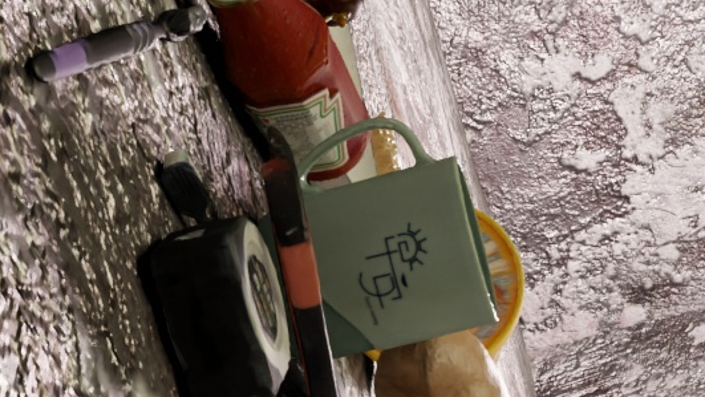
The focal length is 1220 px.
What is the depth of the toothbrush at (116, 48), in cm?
45.6
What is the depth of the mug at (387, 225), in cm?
59.9
